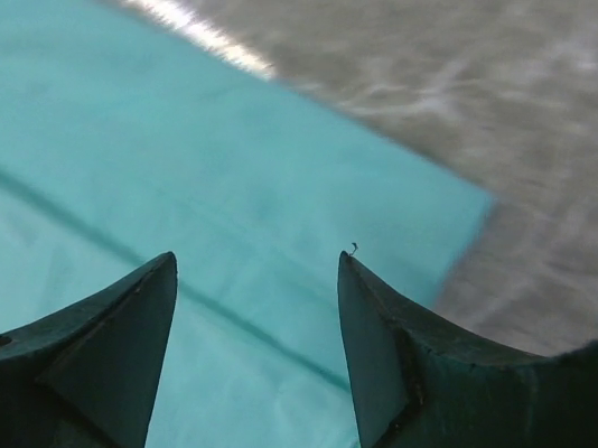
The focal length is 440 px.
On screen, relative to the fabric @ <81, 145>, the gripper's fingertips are lower.
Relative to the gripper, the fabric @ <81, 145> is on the left.
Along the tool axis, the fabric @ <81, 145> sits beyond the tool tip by 10.9 centimeters.
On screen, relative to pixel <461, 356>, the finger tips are higher.
